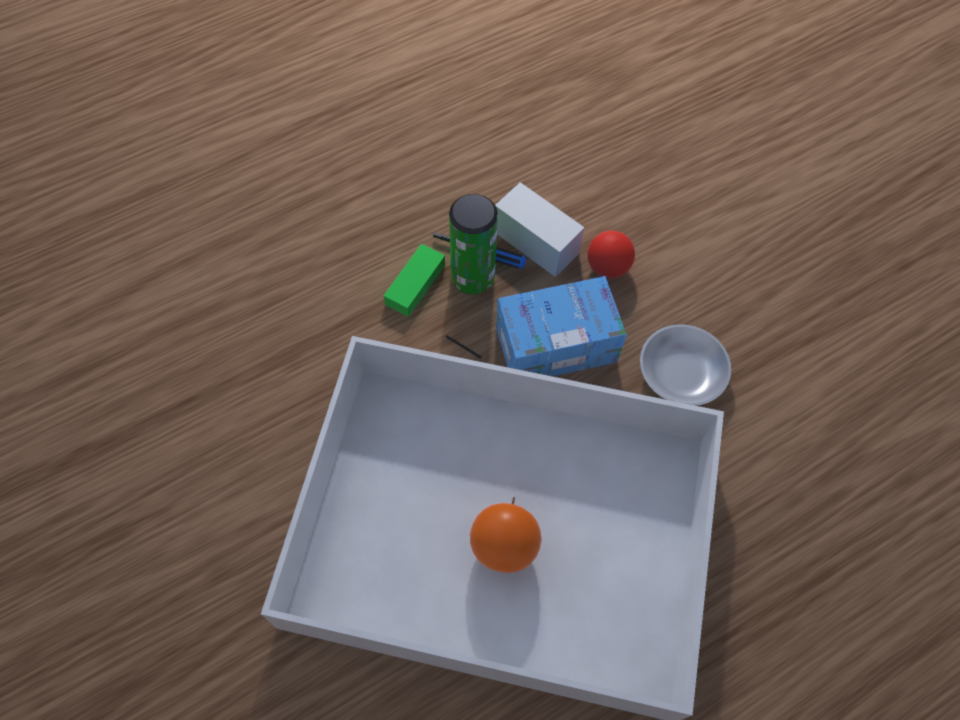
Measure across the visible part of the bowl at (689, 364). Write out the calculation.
True size: about 10.1 cm
Opposite edges: (641, 355), (730, 373)
Size in pixels = sqrt((730 - 641)^2 + (373 - 355)^2) = 91 px
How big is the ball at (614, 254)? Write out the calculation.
True size: about 5.5 cm
Opposite edges: (587, 254), (634, 254)
Size in pixels = 634 - 587 = 47 px
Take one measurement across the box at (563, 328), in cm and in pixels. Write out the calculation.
True size: about 13.3 cm
Opposite edges: (501, 342), (619, 317)
Size in pixels = sqrt((619 - 501)^2 + (342 - 317)^2) = 121 px
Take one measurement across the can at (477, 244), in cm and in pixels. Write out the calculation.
True size: about 5.0 cm
Opposite edges: (450, 244), (495, 244)
Size in pixels = 495 - 450 = 45 px
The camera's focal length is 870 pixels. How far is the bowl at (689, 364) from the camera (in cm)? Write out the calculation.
Distance from the camera = focal length * true size / size in pixels = 870 * 10.1 / 91 = 96.6 cm
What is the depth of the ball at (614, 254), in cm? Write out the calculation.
Distance from the camera = focal length * true size / size in pixels = 870 * 5.5 / 47 = 101.8 cm
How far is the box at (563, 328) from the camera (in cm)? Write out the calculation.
Distance from the camera = focal length * true size / size in pixels = 870 * 13.3 / 121 = 95.6 cm
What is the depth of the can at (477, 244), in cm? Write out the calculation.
Distance from the camera = focal length * true size / size in pixels = 870 * 5.0 / 45 = 96.7 cm
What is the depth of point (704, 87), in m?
1.21
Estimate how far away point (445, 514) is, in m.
0.93
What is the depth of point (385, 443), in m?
0.96
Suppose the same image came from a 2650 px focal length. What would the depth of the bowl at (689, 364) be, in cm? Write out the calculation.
Distance from the camera = focal length * true size / size in pixels = 2650 * 10.1 / 91 = 294.1 cm
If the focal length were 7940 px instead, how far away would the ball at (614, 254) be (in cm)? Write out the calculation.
Distance from the camera = focal length * true size / size in pixels = 7940 * 5.5 / 47 = 929.1 cm
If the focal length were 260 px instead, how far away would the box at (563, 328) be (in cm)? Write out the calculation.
Distance from the camera = focal length * true size / size in pixels = 260 * 13.3 / 121 = 28.6 cm
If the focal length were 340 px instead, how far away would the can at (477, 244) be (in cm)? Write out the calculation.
Distance from the camera = focal length * true size / size in pixels = 340 * 5.0 / 45 = 37.8 cm
